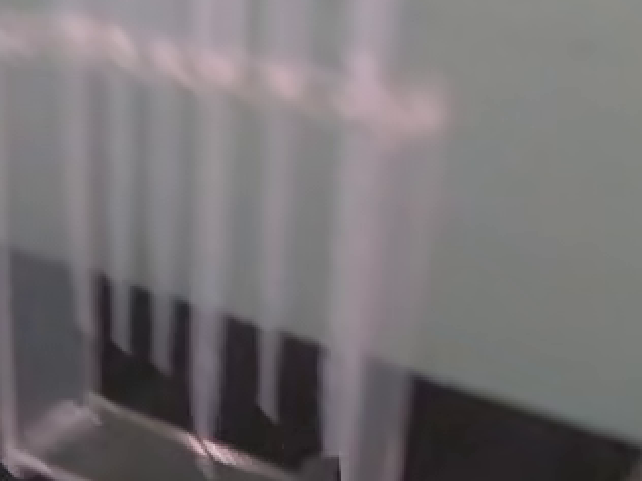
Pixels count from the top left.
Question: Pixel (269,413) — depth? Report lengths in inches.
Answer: 15.6 in

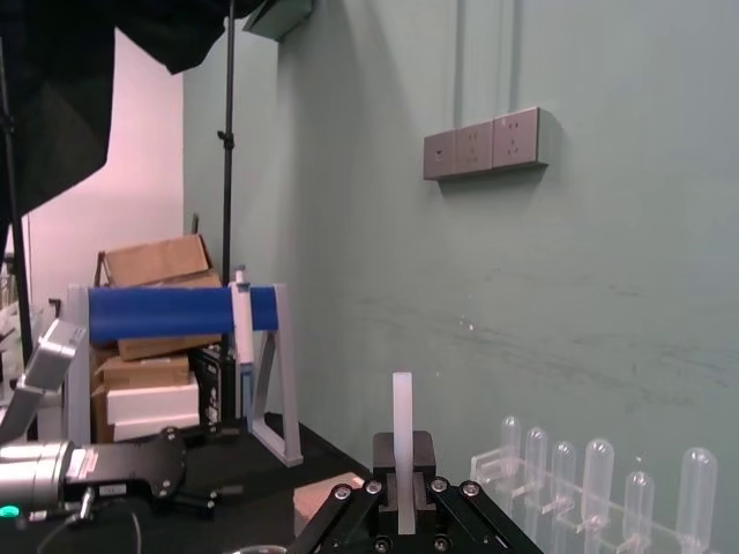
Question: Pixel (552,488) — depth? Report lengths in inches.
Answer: 11.6 in

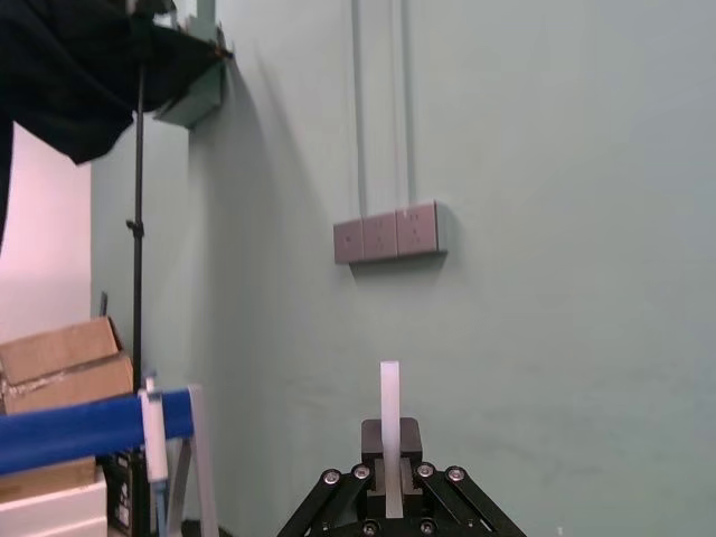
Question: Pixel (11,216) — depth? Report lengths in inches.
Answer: 84.6 in

